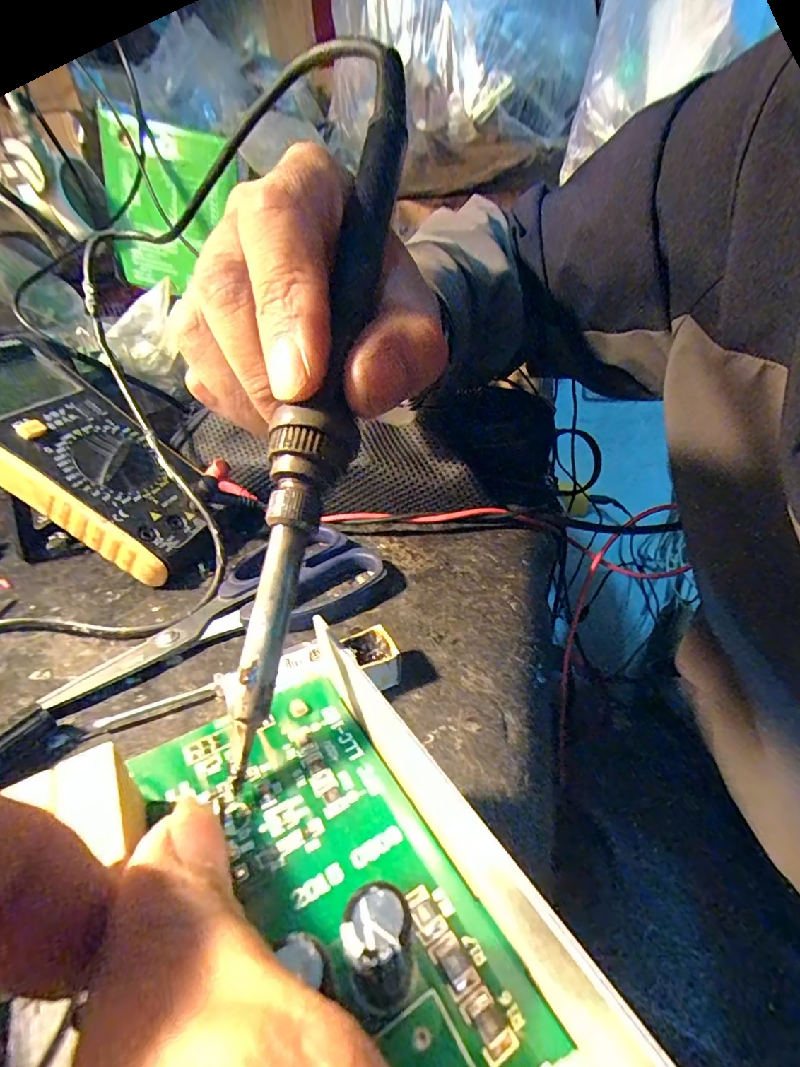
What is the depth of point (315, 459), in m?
0.116
